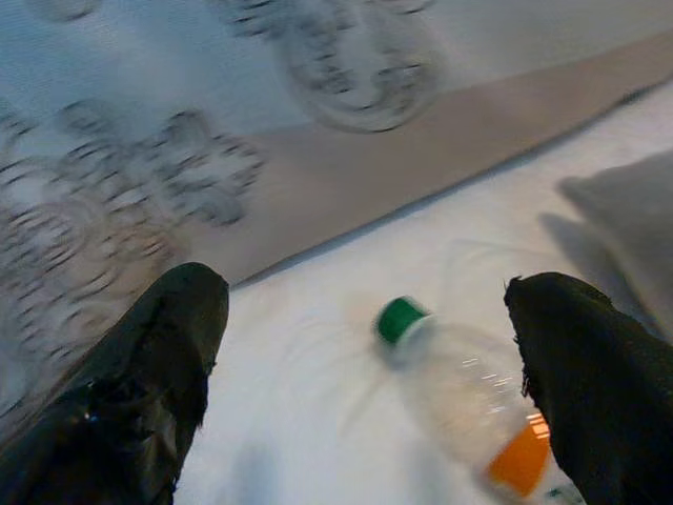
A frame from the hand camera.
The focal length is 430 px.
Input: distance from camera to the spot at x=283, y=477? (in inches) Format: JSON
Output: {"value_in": 9.5}
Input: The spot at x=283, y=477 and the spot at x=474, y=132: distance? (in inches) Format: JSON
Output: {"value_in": 11.6}
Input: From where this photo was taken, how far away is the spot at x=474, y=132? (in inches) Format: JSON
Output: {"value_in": 14.2}
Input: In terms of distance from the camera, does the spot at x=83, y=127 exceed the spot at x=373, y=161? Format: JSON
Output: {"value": false}
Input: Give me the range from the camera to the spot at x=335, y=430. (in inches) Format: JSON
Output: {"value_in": 10.0}
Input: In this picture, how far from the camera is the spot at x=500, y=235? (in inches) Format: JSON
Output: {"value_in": 14.2}
